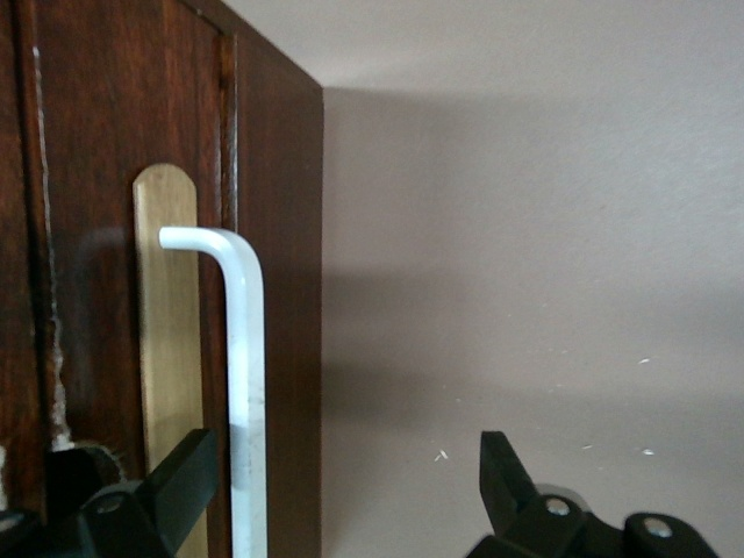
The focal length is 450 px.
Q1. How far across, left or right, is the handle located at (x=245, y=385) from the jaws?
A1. That's 32 mm left.

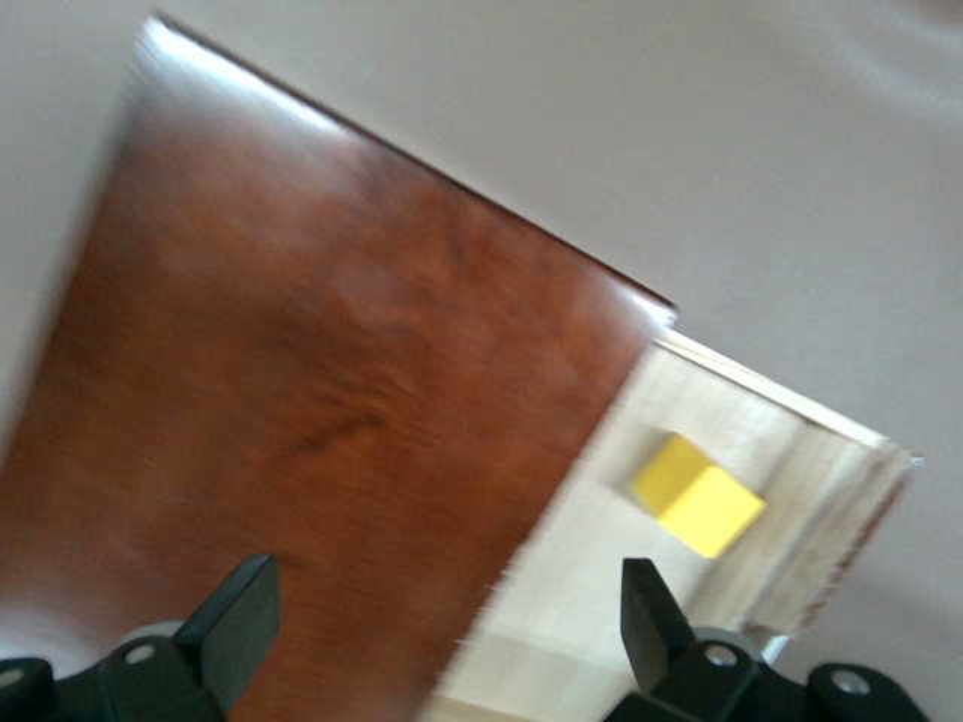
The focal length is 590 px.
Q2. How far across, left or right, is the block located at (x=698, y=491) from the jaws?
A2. That's 139 mm right.

